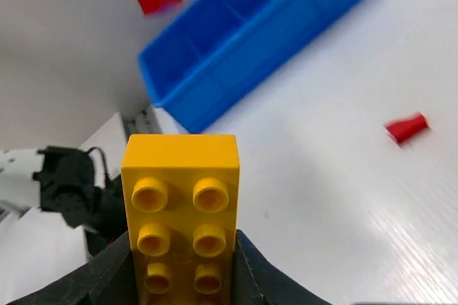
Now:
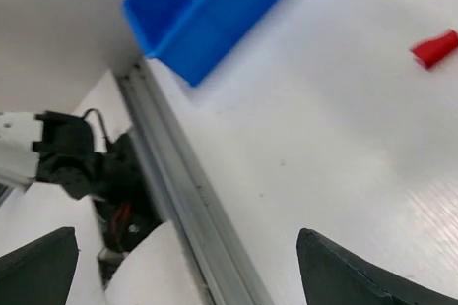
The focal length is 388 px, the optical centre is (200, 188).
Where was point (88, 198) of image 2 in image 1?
[81, 228]
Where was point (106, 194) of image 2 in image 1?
[99, 227]
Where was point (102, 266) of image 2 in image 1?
hidden
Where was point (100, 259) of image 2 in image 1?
hidden
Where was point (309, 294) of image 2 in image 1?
on the gripper
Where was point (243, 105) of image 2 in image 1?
hidden
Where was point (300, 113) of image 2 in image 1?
[286, 171]
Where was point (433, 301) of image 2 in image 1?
on the gripper
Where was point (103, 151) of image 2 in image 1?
[102, 186]
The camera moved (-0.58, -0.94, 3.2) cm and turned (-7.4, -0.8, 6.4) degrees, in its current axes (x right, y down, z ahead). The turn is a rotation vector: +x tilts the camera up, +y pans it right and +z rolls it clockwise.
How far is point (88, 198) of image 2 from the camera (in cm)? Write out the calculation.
Same point in image 1: (81, 228)
Lens distortion: small
Corrected for the turn = (81, 228) rotated by (7.4, 0.8, -6.4) degrees = (90, 190)
Shift in y = 190 - 198 = -8 px, too small to triangulate
Estimated depth ~ 63.8 cm
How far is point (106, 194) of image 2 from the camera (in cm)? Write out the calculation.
Same point in image 1: (99, 227)
Lens distortion: small
Corrected for the turn = (99, 227) rotated by (7.4, 0.8, -6.4) degrees = (108, 187)
Shift in y = 187 - 194 = -7 px, too small to triangulate
Estimated depth ~ 52.1 cm
